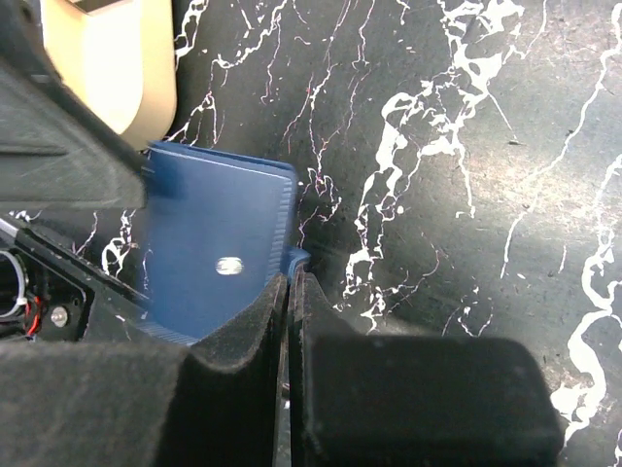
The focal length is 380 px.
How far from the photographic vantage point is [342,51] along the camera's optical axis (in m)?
0.258

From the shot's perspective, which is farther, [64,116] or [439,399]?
[64,116]

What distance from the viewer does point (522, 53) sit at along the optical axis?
0.714ft

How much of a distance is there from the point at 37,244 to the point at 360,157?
1.084 ft

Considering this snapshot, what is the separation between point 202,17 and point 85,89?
0.414 feet

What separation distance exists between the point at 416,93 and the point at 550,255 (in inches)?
4.90

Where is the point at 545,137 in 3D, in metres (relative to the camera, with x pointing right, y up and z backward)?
(0.132, 0.056, -0.214)

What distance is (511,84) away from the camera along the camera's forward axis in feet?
0.722

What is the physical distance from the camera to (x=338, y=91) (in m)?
0.259

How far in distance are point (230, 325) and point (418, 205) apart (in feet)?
0.580

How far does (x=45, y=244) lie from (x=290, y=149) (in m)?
0.273

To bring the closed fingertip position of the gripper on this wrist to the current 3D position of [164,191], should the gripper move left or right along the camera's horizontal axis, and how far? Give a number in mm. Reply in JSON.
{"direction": "left", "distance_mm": 51}

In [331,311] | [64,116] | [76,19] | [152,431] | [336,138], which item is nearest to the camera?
[152,431]

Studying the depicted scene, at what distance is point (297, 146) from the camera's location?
0.271 meters

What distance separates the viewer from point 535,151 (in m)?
0.216

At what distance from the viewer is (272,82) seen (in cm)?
27.8

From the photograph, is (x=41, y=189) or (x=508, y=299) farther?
(x=508, y=299)

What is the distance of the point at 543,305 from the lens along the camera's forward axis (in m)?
0.215

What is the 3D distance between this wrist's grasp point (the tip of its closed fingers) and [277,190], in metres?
0.036

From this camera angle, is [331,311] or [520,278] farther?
[520,278]

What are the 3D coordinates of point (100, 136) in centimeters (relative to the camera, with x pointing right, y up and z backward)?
(-8.2, 3.9, -14.7)

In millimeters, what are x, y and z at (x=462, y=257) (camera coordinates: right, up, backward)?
(91, -12, -231)

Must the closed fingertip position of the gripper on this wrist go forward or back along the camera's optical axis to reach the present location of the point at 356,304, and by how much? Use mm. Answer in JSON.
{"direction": "forward", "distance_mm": 106}

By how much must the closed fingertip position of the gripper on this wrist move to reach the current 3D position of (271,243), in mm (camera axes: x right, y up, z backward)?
(-8, 14, -5)

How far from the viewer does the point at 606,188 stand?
20.3 cm

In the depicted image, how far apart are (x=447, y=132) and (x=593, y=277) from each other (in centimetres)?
11.4

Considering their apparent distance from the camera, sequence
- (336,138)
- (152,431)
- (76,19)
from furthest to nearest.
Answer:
(76,19)
(336,138)
(152,431)
